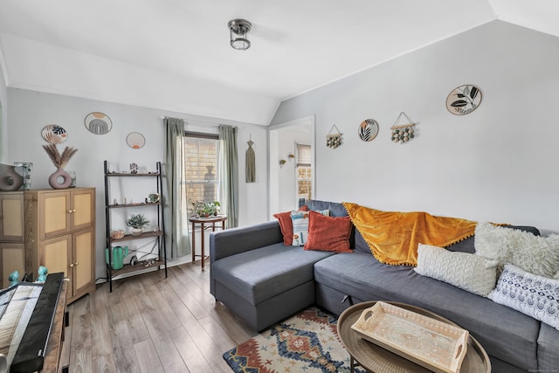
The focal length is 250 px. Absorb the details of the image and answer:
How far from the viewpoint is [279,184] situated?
5020mm

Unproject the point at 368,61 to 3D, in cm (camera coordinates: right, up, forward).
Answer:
(99, 139, 274)

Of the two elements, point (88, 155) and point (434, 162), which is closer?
point (434, 162)

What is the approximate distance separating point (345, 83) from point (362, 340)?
282cm

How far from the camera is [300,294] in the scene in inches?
88.0

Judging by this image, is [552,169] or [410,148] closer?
[552,169]

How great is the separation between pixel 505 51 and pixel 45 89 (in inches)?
170

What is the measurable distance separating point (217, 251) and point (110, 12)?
2.14 meters

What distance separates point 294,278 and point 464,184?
175 centimetres

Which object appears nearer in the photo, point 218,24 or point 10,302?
point 10,302

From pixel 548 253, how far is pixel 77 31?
3.89 metres

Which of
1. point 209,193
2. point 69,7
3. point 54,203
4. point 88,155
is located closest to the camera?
point 69,7

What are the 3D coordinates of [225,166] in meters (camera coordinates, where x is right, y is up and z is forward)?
(-0.85, 0.32, 3.89)

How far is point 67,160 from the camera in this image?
2.50 m

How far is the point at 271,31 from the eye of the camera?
2135 millimetres

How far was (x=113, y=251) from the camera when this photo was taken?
9.61ft

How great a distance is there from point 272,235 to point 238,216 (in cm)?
127

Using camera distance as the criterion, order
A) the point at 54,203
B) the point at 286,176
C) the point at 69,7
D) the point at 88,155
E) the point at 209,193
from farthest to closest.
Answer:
1. the point at 286,176
2. the point at 209,193
3. the point at 88,155
4. the point at 54,203
5. the point at 69,7

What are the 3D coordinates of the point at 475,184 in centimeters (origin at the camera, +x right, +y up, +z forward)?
(173, 2, 217)

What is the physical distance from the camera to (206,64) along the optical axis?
9.00ft

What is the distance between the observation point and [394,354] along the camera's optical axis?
48.5 inches

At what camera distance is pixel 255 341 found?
1.88 m

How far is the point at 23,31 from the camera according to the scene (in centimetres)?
208
